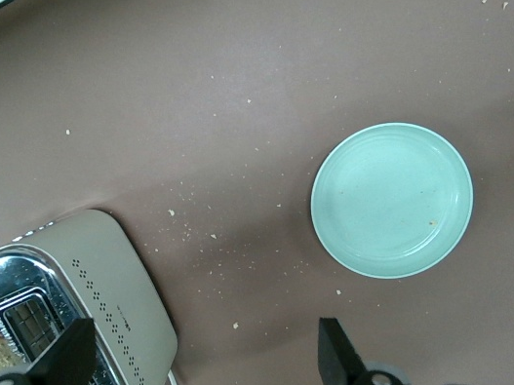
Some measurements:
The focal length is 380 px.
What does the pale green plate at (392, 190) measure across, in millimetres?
About 199 mm, judging by the image.

